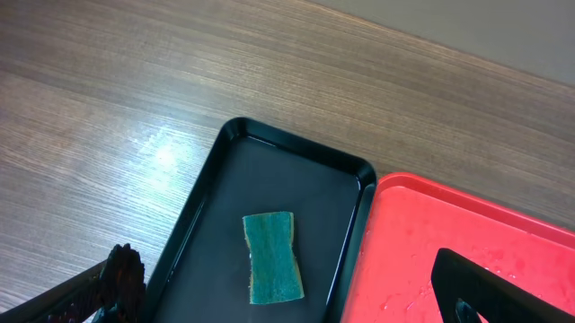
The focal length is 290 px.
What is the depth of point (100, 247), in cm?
32.0
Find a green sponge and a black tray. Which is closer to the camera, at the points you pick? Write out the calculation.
Green sponge: at (276, 287), depth ≈ 29.3 cm
Black tray: at (272, 171), depth ≈ 35.9 cm
Comparison: 29.3 < 35.9
Closer to the camera: green sponge
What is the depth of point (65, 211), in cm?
33.0
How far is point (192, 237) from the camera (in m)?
0.328
